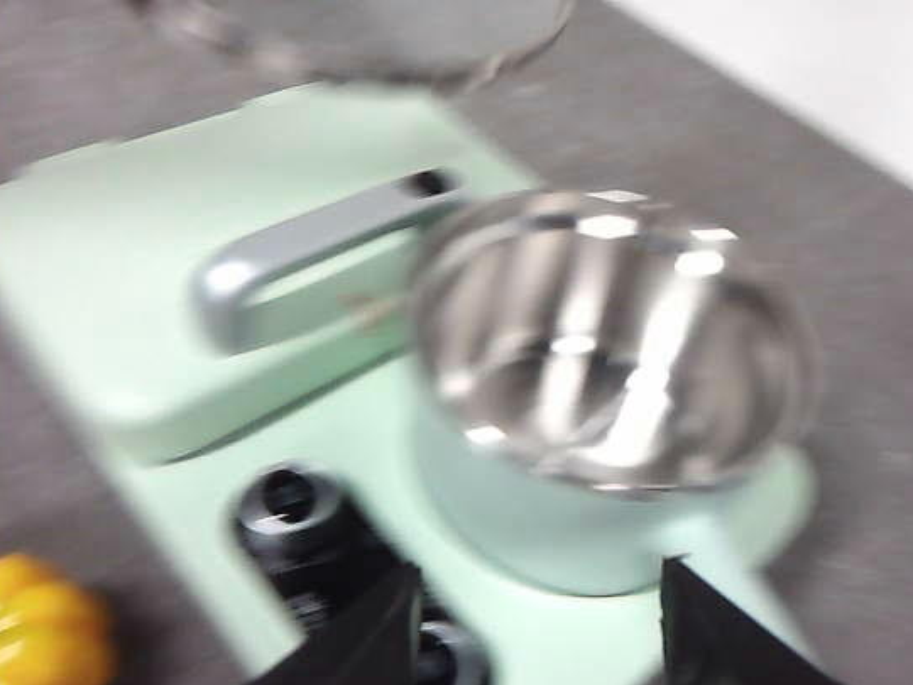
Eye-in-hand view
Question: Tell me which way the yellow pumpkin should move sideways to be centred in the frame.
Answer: right

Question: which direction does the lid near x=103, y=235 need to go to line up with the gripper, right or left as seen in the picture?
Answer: right

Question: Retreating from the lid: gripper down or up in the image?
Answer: down

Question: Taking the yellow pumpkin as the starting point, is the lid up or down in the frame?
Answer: up

